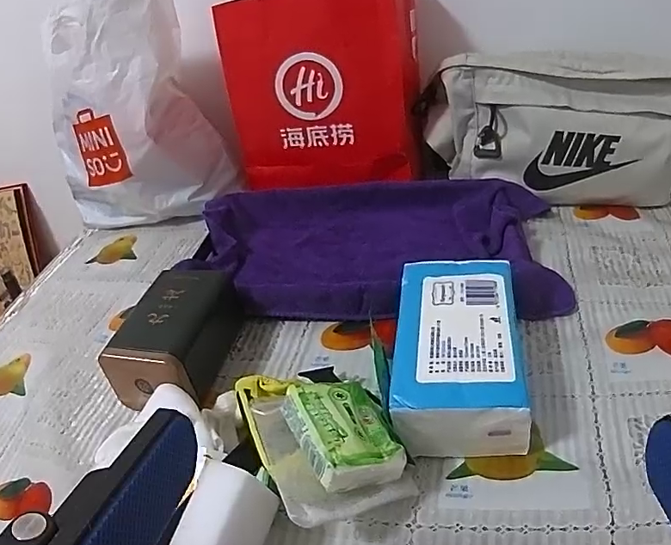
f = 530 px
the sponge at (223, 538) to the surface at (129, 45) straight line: 546 mm
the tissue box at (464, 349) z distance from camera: 348 mm
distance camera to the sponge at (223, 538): 268 mm
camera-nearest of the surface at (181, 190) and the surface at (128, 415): the surface at (128, 415)
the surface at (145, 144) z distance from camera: 614 mm
